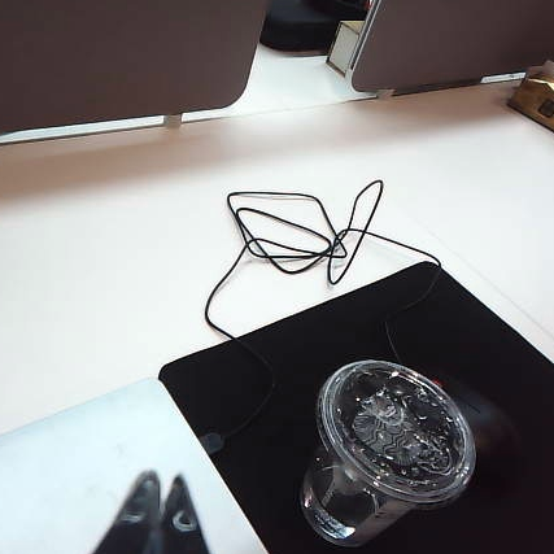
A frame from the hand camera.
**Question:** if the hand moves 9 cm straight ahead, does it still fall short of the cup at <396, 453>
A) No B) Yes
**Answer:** B

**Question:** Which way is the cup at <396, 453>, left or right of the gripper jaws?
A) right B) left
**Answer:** A

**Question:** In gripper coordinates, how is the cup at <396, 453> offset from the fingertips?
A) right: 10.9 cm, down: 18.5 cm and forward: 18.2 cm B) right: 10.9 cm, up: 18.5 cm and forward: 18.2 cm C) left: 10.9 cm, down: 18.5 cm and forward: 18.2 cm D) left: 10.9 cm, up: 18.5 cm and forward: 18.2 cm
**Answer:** A

